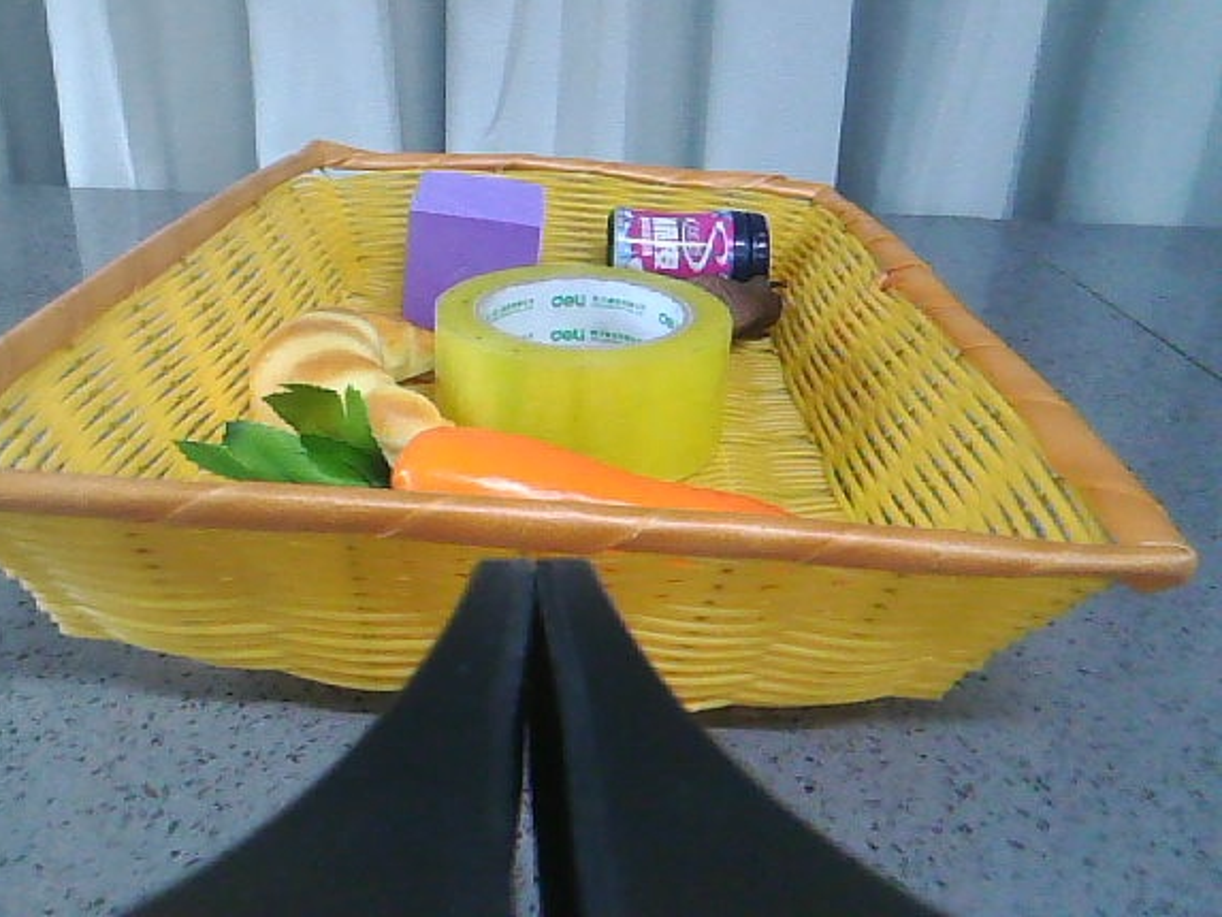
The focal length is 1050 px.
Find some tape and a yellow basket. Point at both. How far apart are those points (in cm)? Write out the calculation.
Tape: at (598, 361), depth ≈ 34.0 cm
Yellow basket: at (962, 510), depth ≈ 29.2 cm
Difference in the image plane ≈ 10.6 cm
Depth difference = 34.0 − 29.2 = 4.8 cm
Distance = √(difference in the image plane² + depth difference²) = √(10.6² + 4.8²) = 11.6 cm
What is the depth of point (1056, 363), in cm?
50.7
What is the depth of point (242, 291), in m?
0.423
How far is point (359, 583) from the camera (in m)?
0.227
